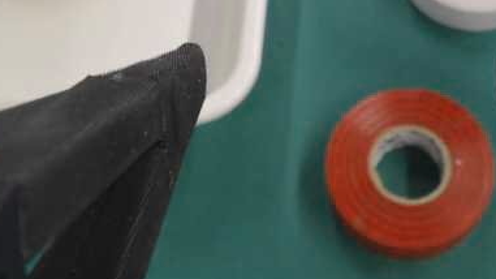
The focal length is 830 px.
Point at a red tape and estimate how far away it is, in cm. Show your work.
Pixel: (401, 227)
Edge pixels: (326, 174), (495, 174)
Span in the image = 495 - 326 = 169 px
Actual span ≈ 7.4 cm
Depth = focal length * actual span / span in the image = 830 * 7.4 / 169 = 36.3 cm
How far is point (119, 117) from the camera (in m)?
0.117
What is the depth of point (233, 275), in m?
0.357
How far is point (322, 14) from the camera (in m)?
0.420
